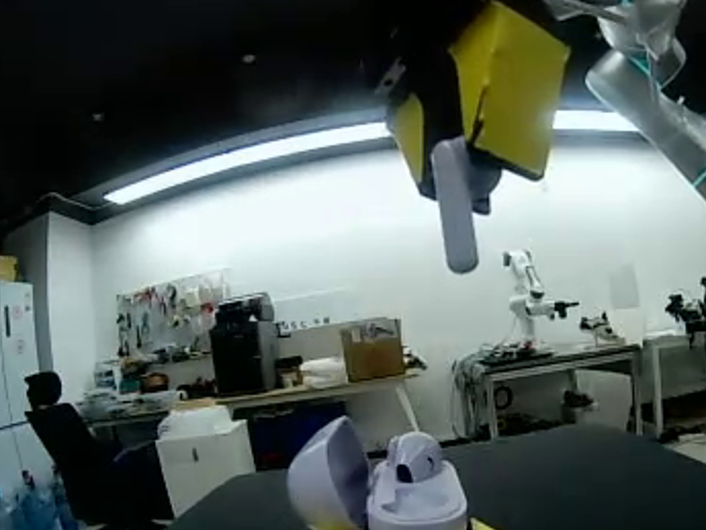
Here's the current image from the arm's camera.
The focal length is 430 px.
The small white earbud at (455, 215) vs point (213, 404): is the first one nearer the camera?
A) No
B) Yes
B
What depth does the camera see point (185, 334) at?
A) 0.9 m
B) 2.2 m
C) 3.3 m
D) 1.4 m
C
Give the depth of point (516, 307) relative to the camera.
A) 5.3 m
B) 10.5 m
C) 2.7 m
C
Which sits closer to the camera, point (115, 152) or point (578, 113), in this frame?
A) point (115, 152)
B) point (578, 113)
B
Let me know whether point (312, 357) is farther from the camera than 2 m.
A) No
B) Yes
B
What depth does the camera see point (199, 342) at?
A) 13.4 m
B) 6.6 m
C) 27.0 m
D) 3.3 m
D
